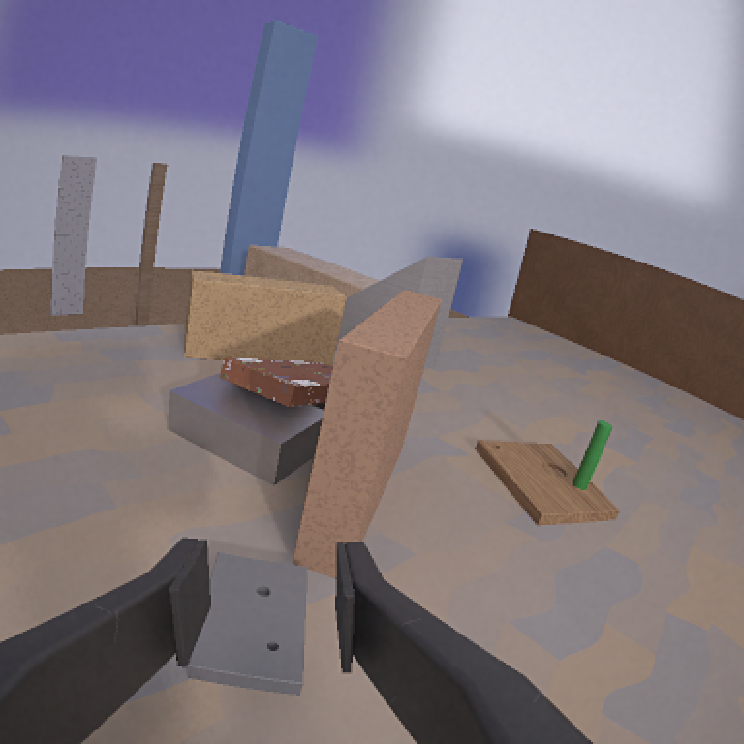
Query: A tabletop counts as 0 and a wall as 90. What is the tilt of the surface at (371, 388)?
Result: 90 degrees
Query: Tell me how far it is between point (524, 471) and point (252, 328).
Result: 281 millimeters
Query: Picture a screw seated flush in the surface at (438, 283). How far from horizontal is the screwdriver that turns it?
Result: 0 degrees
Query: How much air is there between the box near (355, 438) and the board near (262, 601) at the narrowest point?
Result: 7 millimeters
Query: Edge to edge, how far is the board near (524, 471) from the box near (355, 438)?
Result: 70 millimeters
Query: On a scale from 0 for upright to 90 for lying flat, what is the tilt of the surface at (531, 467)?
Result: 89 degrees
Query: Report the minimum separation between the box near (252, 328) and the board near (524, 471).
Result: 182 millimeters
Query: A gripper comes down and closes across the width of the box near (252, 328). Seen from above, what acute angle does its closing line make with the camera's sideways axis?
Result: 63 degrees
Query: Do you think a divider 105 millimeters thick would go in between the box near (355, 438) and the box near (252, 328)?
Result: Yes
